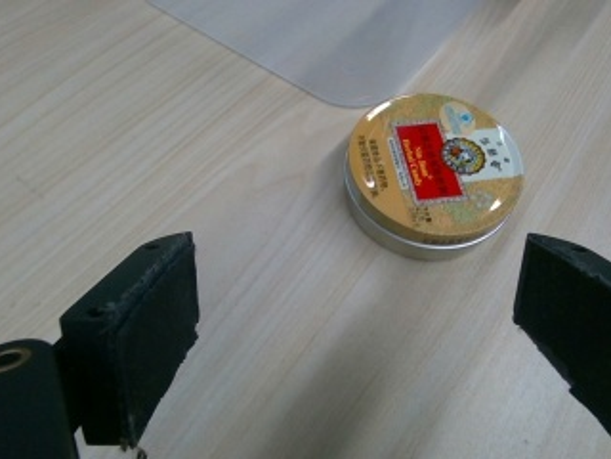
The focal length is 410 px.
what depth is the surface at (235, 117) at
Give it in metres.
0.204
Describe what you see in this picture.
A small container with a decorated lid sits on a pale wood-grain surface. Two black gripper fingers reach in from the left and right edges, and part of a translucent sheet with a rounded corner is visible at the top.
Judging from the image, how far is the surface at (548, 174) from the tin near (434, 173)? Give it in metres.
0.069
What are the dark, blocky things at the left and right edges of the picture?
Gripper fingers
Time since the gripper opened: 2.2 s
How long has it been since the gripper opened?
2.2 s
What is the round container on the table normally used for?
It is normally used for holding herbal candies.
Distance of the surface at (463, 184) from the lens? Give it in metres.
0.157
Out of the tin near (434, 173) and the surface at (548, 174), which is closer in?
tin near (434, 173)
